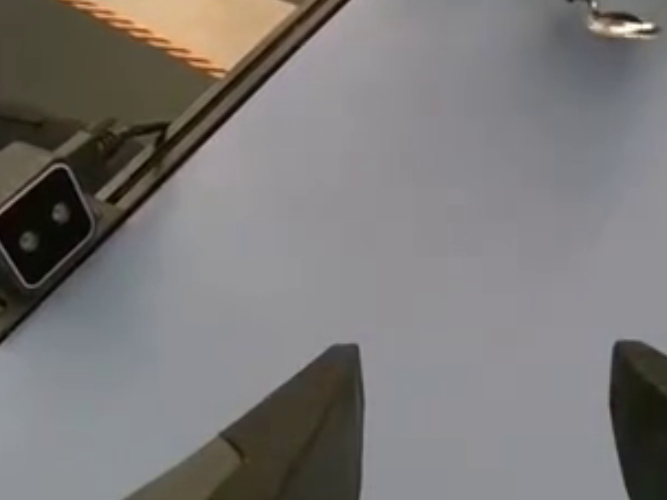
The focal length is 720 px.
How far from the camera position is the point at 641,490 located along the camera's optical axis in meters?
0.09

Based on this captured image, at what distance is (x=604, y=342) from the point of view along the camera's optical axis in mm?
315

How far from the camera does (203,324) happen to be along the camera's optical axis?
1.076 feet

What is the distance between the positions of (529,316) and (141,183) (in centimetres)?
20.3

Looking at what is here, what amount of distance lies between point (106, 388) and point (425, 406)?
13.3cm

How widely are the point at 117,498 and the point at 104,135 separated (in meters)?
0.16

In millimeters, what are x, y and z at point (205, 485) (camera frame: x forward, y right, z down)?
(67, -12, 22)

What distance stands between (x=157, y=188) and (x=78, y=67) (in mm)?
141

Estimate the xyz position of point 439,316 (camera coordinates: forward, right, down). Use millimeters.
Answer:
(328, 49, 30)

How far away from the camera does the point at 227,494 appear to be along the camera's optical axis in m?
0.07

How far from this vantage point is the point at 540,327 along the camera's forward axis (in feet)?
1.05

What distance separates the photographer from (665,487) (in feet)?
0.27

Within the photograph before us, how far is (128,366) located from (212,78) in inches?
8.21

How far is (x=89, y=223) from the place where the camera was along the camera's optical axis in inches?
13.09

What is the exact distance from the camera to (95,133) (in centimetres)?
33.9

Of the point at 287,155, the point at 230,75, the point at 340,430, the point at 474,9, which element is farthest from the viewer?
the point at 474,9

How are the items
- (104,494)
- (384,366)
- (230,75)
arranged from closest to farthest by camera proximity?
(104,494), (384,366), (230,75)

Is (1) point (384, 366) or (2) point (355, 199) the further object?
(2) point (355, 199)

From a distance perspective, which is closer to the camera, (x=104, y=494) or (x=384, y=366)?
(x=104, y=494)

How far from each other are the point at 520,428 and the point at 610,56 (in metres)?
0.27

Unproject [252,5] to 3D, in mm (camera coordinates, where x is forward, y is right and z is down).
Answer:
(524, -56, -173)

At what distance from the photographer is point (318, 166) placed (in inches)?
15.35
